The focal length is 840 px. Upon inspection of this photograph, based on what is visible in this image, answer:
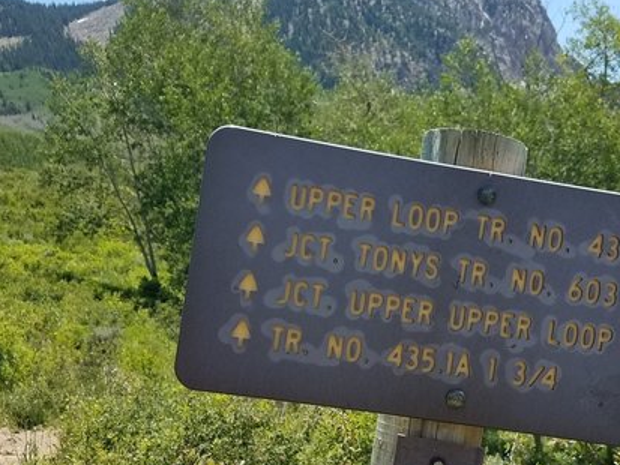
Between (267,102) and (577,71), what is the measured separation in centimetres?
781

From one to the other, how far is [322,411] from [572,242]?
5501 mm

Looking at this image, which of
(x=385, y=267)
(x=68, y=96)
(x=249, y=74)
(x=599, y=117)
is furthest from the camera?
(x=68, y=96)

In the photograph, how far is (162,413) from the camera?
658 cm

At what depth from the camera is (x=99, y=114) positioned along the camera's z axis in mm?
24358

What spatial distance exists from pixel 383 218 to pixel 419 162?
0.15m

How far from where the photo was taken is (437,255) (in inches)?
73.5

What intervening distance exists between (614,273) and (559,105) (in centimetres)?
1563

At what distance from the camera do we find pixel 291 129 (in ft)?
67.9

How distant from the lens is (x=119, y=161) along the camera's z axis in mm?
24927

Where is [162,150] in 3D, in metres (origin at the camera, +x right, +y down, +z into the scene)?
(-3.72, -2.06, 21.91)

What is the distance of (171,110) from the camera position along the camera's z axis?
20242 mm

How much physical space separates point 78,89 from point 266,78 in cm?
801

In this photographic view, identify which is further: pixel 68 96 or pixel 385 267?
pixel 68 96

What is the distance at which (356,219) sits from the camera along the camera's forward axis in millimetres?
1860

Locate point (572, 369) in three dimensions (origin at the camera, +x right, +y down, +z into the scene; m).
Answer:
(0.60, 0.31, 1.87)

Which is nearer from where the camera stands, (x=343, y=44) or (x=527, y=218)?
(x=527, y=218)

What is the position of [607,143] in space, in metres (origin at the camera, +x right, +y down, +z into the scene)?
(5.94, -1.78, 16.71)

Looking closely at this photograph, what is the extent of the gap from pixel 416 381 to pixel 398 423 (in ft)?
0.57

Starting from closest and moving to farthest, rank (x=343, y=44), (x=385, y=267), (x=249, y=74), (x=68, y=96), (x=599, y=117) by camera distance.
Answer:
(x=385, y=267) → (x=599, y=117) → (x=249, y=74) → (x=68, y=96) → (x=343, y=44)

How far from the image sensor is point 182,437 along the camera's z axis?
5.79 m

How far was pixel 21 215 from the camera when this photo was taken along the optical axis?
2993 cm

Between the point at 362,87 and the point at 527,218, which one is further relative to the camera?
the point at 362,87
